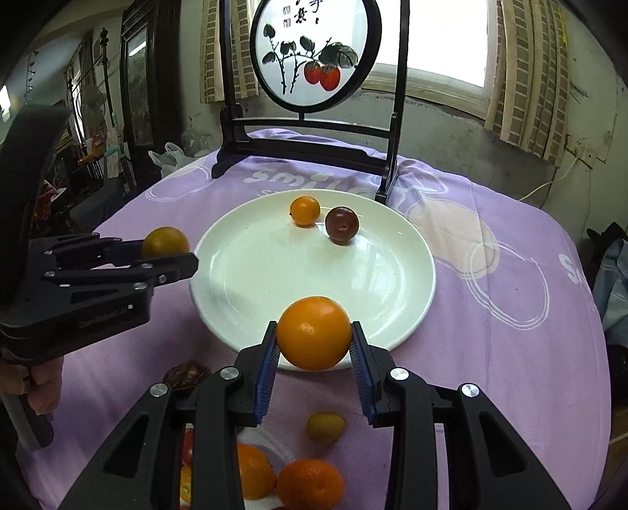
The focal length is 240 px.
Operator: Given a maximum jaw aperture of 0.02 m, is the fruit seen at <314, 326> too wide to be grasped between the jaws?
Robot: Yes
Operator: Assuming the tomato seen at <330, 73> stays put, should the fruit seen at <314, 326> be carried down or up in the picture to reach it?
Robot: Up
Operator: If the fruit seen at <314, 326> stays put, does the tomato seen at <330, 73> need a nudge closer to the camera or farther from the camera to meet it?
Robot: Closer
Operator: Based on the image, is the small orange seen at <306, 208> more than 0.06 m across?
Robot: No
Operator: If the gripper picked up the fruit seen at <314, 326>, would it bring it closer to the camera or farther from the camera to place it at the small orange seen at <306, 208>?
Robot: Farther
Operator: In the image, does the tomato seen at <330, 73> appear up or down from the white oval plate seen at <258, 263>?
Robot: Up
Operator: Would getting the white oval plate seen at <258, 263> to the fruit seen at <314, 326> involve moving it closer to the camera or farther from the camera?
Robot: Closer
